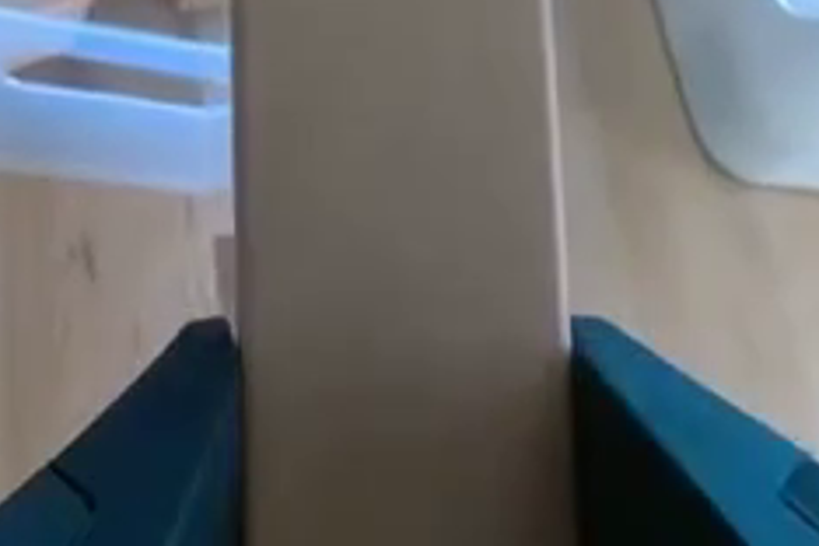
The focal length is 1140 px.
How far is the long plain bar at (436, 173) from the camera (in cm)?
9.9
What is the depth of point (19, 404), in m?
0.28
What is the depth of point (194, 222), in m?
0.33
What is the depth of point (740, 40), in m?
0.41
